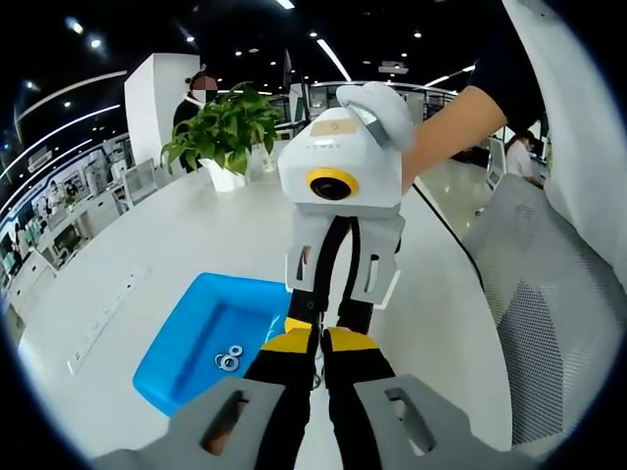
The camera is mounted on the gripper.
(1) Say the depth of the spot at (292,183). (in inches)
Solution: It's 4.6 inches away.
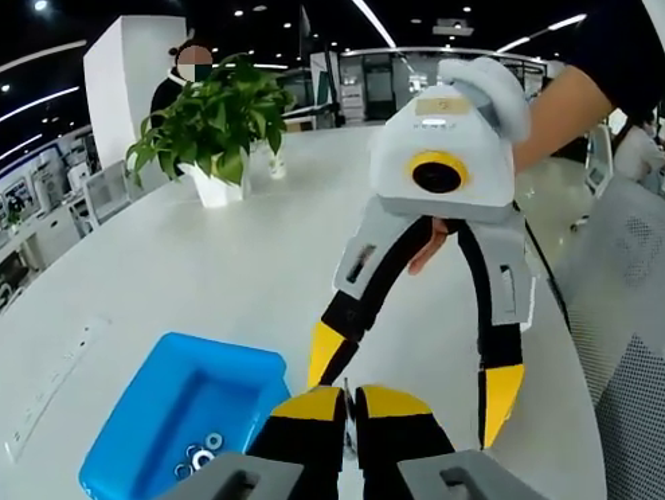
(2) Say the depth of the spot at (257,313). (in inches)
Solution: It's 11.9 inches away.
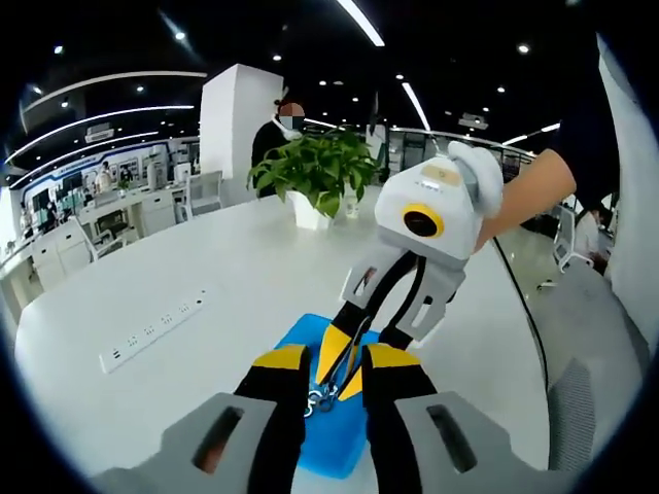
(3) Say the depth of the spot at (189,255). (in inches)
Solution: It's 20.0 inches away.
